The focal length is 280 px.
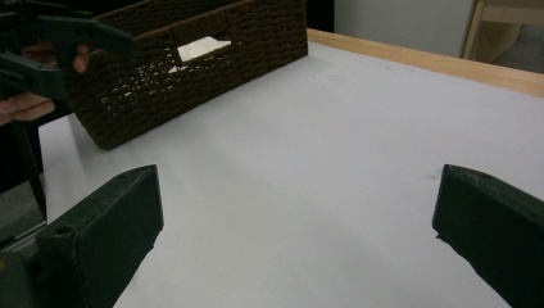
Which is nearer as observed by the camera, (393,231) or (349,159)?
(393,231)

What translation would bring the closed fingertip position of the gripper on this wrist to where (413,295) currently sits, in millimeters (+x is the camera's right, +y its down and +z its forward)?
(85, 87, 70)

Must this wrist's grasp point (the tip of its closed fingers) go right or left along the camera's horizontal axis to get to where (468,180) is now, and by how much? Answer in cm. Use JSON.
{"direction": "right", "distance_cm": 4.6}

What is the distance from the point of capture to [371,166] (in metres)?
0.271

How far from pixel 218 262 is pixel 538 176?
10.81 inches

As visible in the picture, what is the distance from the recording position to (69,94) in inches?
12.96

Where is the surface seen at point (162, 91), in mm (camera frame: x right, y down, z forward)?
(-152, -86, 388)

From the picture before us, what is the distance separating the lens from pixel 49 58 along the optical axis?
0.288 metres

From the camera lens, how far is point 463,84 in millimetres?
350

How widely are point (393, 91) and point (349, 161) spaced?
145mm

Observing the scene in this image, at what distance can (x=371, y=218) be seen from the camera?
229 millimetres

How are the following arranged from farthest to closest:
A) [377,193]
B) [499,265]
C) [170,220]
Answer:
[170,220] → [377,193] → [499,265]

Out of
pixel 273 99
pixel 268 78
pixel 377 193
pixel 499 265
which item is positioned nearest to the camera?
pixel 499 265

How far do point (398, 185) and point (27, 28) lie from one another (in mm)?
357

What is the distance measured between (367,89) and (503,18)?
1.186m

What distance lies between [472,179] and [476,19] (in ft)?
4.898

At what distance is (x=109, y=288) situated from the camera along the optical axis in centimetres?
6.4

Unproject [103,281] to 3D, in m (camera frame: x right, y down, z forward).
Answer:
(-0.038, 0.029, 0.062)

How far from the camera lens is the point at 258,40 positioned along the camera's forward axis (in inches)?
17.25

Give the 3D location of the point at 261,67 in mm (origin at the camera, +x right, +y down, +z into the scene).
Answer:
(-17, -144, 464)

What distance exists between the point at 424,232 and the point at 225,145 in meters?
0.231

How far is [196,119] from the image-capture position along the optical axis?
40.6 cm

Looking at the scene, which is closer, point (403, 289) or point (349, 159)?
point (403, 289)

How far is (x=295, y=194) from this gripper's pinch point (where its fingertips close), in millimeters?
156

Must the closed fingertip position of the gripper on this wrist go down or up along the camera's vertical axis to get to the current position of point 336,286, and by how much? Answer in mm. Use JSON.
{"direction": "down", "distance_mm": 86}

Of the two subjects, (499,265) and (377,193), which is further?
(377,193)

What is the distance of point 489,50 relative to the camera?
1387 mm
